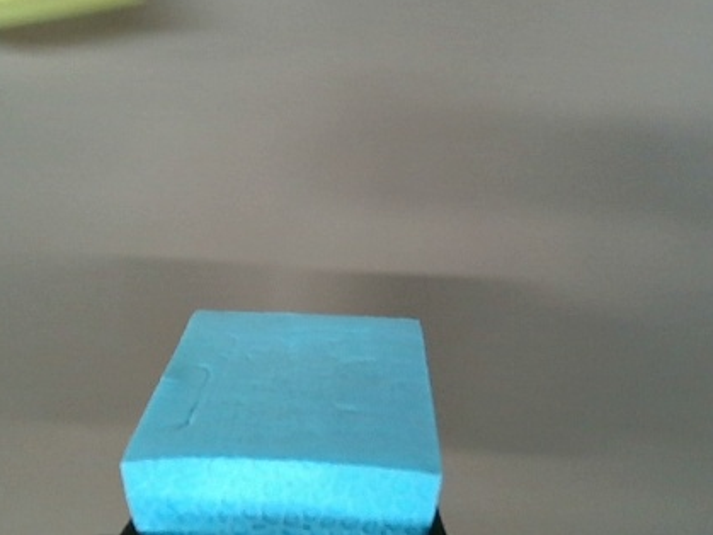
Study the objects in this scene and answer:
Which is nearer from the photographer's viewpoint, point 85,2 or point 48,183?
point 85,2

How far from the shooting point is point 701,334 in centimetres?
25.6

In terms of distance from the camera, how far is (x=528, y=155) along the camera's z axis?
0.771ft

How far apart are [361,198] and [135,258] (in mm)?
89

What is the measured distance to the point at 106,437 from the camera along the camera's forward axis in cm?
27.3

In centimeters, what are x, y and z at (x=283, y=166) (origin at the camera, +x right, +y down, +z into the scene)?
(-2.6, -3.6, 23.7)

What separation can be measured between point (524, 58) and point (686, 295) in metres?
0.109

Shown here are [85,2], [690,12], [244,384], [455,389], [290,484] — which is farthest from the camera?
[455,389]

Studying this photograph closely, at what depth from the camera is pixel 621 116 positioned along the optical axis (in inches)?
9.07

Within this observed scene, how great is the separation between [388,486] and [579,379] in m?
0.167

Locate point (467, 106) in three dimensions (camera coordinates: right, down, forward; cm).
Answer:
(3.8, -5.6, 23.0)

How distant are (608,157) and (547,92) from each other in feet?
0.107

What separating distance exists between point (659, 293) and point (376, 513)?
176 millimetres

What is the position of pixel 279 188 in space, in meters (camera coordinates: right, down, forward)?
(-0.028, -0.029, 0.239)

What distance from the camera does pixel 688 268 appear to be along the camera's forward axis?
0.247 metres

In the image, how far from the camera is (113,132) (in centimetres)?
23.4

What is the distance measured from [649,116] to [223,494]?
0.635ft

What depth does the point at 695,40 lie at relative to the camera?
0.730ft

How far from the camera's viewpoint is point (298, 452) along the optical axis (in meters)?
0.117

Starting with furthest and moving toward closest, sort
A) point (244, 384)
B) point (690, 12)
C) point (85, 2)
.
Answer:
point (690, 12)
point (85, 2)
point (244, 384)

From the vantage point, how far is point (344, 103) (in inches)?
9.05

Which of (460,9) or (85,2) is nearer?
(85,2)

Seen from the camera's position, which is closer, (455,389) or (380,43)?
(380,43)
